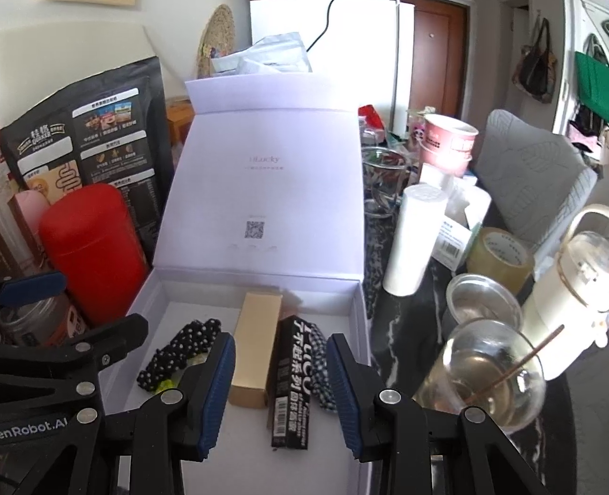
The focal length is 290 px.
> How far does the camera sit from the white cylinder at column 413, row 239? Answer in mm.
Maybe 294 mm.
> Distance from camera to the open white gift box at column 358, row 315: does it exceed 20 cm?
yep
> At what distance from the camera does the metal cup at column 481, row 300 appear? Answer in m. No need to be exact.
0.30 m.
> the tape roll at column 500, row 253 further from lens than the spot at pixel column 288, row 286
yep
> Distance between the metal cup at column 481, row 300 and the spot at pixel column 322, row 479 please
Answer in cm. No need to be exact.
Looks like 26 cm.
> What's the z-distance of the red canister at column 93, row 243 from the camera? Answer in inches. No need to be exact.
8 in, roughly.
